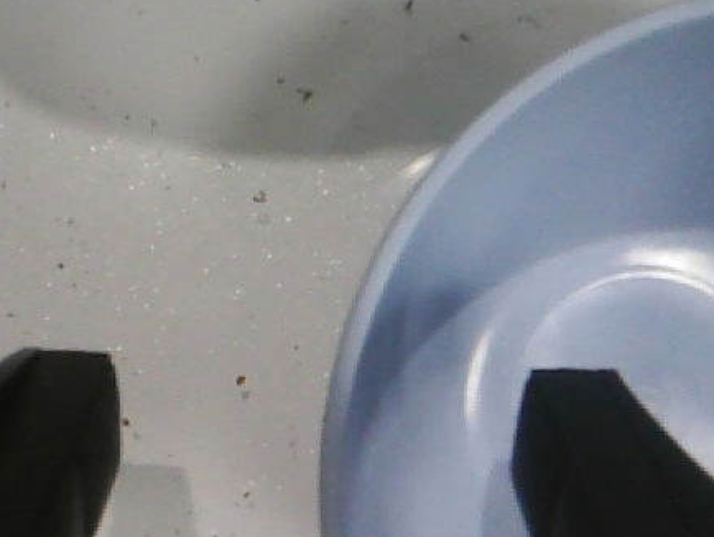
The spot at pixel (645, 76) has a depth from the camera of 0.13 m.
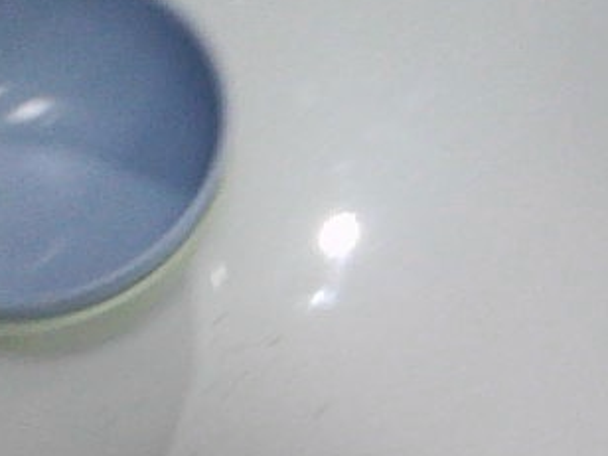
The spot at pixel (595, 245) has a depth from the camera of 0.40 m.
